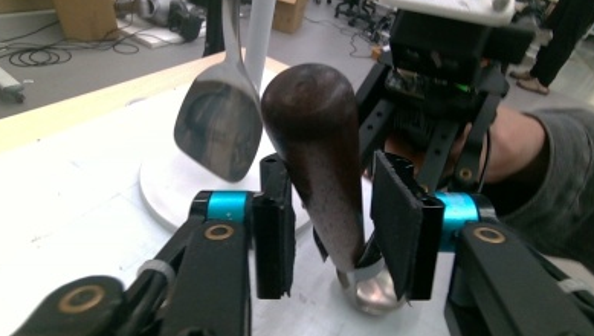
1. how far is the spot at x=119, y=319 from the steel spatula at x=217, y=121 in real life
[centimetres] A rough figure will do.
24
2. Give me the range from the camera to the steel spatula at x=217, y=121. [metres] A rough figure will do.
0.28
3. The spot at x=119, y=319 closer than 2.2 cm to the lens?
Nope
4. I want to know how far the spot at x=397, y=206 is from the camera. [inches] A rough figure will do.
3
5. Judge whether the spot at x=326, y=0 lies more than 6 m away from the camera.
Nope
